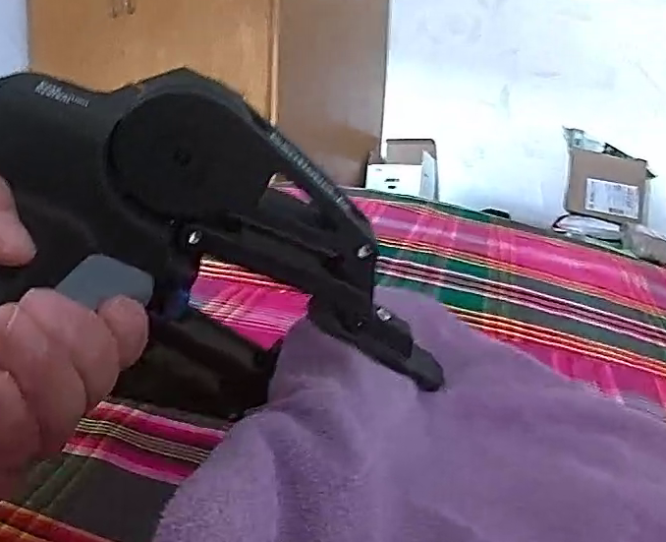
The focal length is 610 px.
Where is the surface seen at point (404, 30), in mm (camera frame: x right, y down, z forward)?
(223, -693, 1632)

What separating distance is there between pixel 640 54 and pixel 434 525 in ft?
5.06

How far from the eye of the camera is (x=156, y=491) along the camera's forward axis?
0.21m

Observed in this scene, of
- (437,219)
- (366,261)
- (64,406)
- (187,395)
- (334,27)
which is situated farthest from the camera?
(334,27)

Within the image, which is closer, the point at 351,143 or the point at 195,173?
the point at 195,173

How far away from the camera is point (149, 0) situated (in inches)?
50.76

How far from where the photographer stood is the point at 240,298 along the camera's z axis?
0.39 m

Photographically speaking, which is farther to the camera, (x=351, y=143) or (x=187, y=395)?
(x=351, y=143)

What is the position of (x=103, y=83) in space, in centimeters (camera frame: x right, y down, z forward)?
(-54.9, -50.9, 142.6)

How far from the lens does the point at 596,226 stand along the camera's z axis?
1337mm

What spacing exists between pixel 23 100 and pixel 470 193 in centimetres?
159.7

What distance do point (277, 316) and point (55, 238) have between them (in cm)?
22.7

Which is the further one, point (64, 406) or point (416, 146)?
point (416, 146)

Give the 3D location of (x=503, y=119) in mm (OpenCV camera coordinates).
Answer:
(463, -426, 1565)

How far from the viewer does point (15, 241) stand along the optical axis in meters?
0.13

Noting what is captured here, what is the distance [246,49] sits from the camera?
4.027 feet

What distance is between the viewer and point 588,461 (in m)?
0.20

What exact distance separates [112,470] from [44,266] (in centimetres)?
11.5

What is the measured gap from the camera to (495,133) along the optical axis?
5.191 feet

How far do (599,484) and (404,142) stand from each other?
158.8cm

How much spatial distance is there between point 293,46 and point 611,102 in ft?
2.61

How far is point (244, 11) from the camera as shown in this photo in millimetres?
1201

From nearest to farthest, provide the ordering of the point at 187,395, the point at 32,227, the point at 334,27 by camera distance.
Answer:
the point at 32,227, the point at 187,395, the point at 334,27
